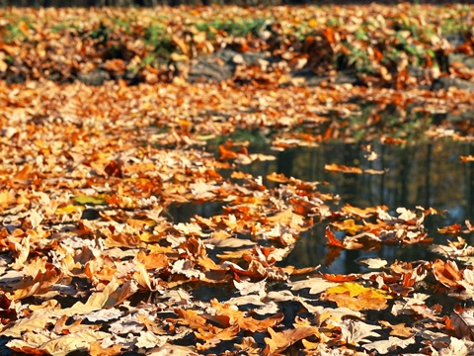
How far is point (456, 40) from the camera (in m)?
11.219
